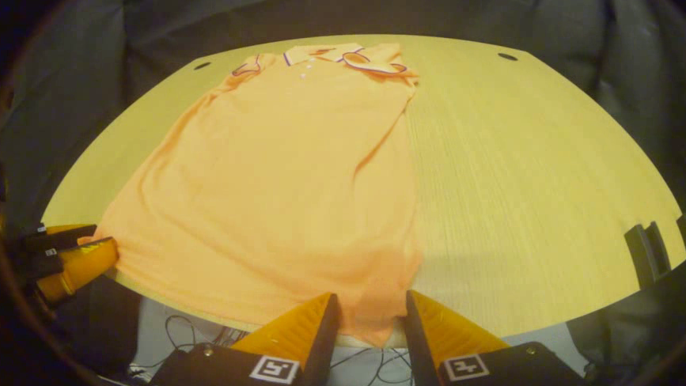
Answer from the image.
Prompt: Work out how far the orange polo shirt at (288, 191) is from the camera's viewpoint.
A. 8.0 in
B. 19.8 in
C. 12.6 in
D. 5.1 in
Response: A. 8.0 in

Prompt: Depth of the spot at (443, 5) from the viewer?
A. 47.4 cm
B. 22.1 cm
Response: A. 47.4 cm

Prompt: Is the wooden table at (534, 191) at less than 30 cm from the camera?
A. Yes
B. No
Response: A. Yes

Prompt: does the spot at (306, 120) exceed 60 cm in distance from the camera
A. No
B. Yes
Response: A. No

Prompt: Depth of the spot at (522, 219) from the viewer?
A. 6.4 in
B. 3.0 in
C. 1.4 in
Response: A. 6.4 in

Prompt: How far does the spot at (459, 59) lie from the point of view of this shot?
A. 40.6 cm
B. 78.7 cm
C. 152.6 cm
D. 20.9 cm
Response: A. 40.6 cm

